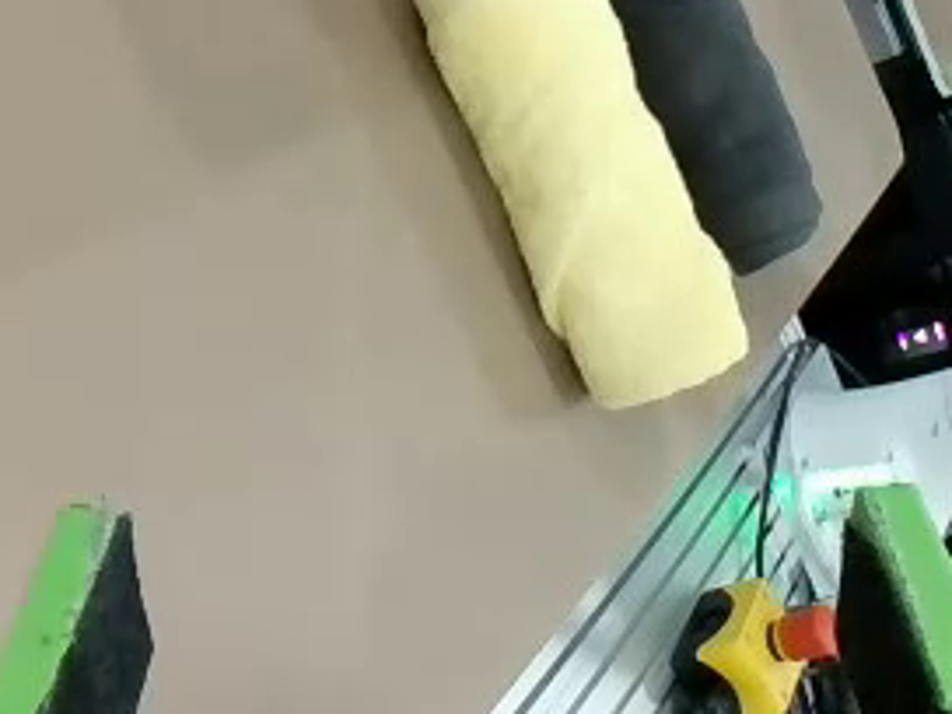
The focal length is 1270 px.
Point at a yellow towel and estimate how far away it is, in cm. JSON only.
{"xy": [526, 36], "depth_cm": 52.9}
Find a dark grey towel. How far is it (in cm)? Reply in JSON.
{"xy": [712, 96], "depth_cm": 66.2}
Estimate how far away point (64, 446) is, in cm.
34.3
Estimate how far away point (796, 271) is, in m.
0.83
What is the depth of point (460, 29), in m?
0.54
